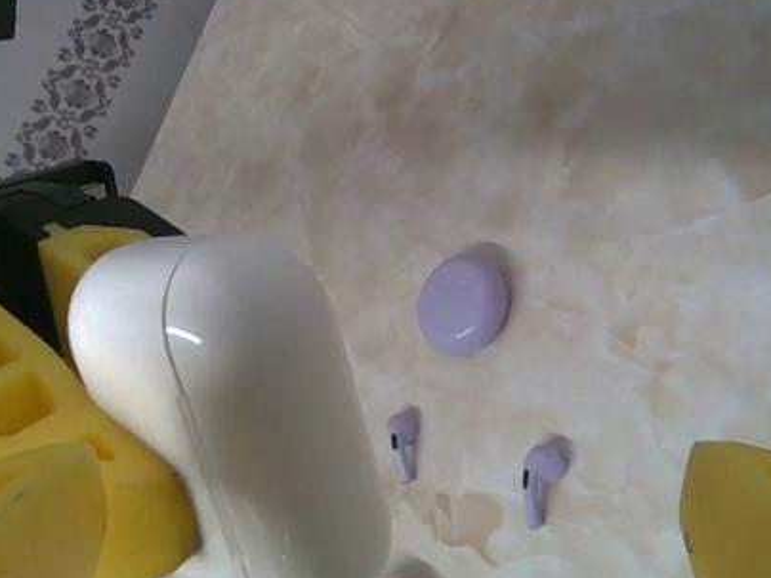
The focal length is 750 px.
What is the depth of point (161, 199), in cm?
69.5
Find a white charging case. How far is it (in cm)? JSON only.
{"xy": [205, 336], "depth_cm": 9.3}
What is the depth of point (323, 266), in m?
0.48
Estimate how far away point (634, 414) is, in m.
0.30
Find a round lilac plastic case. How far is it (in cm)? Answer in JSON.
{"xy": [462, 298], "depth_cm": 36.4}
